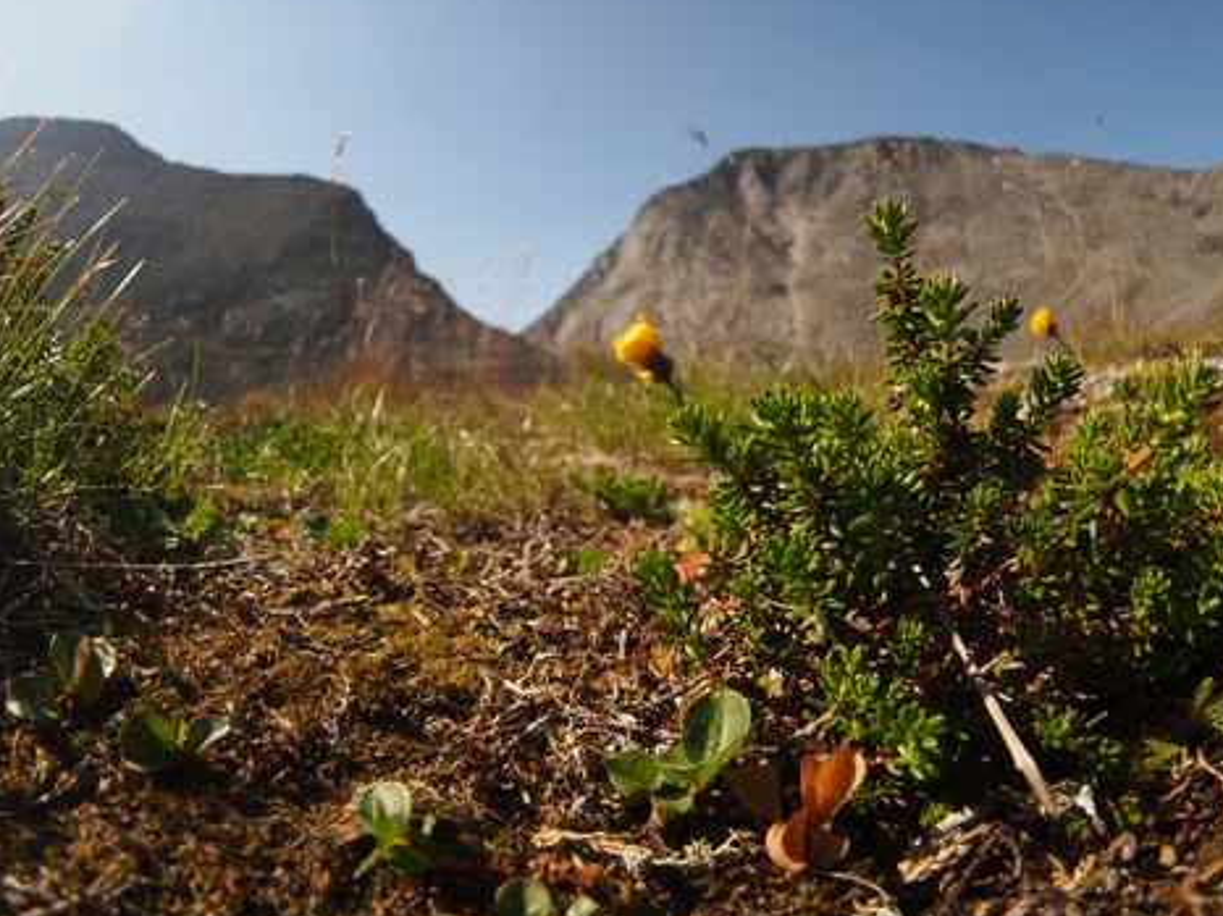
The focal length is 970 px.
which is nearer, the plant stem at (1001, 717) or the twig at (150, 565)
Tell me briefly.
Answer:
Closer: the plant stem
Distance of pixel (995, 741) from the lens? Tell me briefly.
Answer:
8.3 in from the camera.
Say the depth of the green plant at (1003, 549). Tell me briefly.
Answer:
I'd say 8.6 in.
Any idea how far the plant stem at (1001, 717) is from pixel (995, 741)? Tell me briefly.
Answer:
The distance is about 0.8 in.
